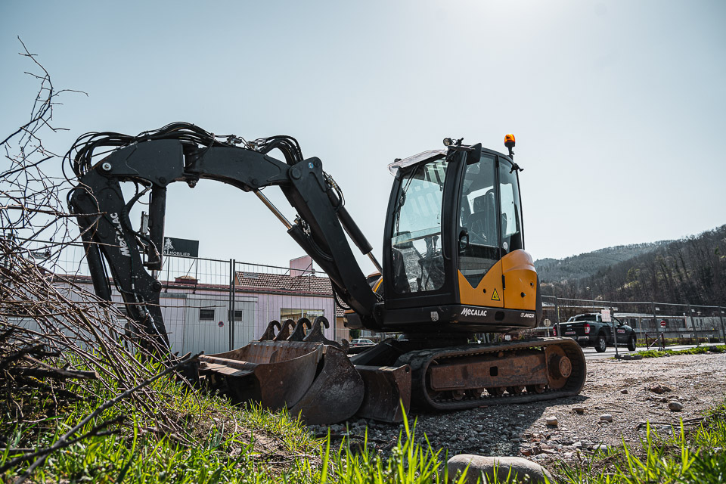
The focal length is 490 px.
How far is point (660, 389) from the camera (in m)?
6.30
